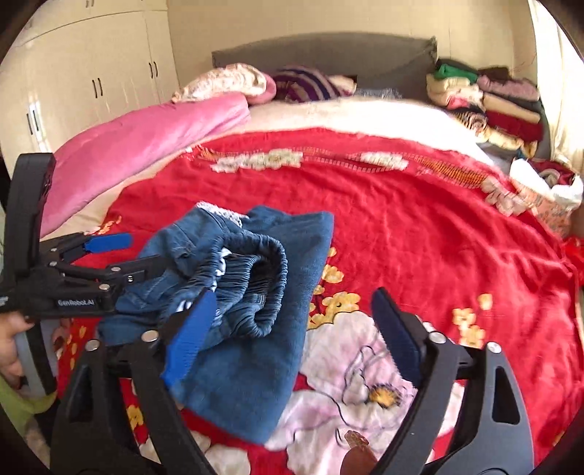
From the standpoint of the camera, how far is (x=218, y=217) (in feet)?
0.757

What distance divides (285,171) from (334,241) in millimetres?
194

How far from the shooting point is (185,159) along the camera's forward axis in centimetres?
53.2

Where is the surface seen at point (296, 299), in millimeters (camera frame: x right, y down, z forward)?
(4, 49, 165)

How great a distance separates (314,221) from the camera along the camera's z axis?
0.782 feet

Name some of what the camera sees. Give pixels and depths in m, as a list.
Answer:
- pink quilt [146, 154]: 0.611 m
- grey headboard [328, 51]: 1.416 m

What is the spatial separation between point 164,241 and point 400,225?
0.277 metres

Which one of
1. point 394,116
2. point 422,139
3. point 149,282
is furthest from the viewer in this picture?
point 394,116

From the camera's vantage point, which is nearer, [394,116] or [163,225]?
[163,225]

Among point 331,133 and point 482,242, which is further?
point 331,133

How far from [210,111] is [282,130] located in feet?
1.274

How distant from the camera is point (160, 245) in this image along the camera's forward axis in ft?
0.680

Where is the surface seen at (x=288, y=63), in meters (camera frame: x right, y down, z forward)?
(-0.030, -1.505, 1.568)

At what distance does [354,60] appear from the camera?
139.2 centimetres

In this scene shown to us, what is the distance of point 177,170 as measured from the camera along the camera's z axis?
18.58 inches

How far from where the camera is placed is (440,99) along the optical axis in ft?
3.656

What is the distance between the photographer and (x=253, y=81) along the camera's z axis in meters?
1.145

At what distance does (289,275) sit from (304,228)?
6.6cm
